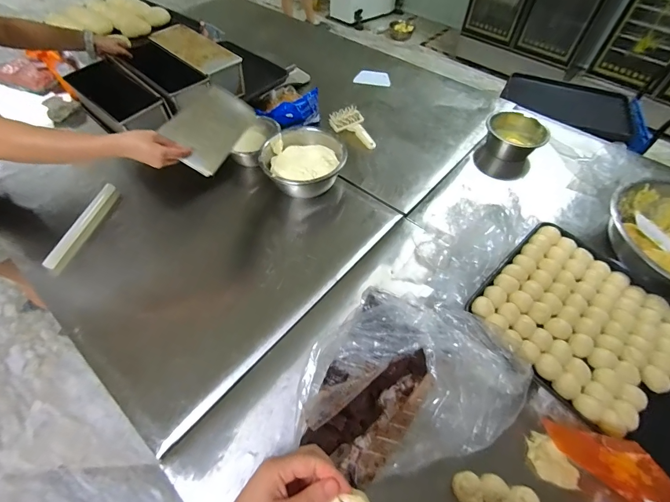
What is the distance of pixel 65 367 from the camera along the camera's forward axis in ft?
4.803

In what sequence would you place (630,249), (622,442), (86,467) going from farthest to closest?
(86,467)
(630,249)
(622,442)

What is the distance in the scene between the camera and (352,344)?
0.673 metres

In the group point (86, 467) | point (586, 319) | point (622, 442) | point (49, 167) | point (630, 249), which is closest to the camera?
point (622, 442)

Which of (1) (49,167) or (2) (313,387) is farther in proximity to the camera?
(1) (49,167)

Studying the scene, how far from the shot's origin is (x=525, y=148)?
1129 mm

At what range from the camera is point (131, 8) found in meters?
1.368

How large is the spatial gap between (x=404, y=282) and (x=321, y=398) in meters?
0.392

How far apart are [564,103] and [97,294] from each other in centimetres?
221.4

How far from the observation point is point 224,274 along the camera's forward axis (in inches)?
40.39

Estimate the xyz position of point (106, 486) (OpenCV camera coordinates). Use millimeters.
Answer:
(-862, 889, 1246)

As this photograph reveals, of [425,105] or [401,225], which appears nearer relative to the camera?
[401,225]

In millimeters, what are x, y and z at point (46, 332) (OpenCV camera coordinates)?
(-1376, 390, 1577)

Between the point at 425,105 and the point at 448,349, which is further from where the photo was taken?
the point at 425,105

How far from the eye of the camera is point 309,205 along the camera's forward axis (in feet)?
3.440

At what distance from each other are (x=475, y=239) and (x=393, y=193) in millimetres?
321

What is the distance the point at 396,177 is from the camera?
3.527ft

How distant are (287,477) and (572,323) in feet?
2.319

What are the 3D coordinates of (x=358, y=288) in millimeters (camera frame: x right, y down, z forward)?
(58, 94, 838)

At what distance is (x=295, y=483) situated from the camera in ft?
1.176

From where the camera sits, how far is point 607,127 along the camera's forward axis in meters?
1.624

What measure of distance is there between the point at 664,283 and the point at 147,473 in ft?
5.769

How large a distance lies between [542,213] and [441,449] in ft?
2.504
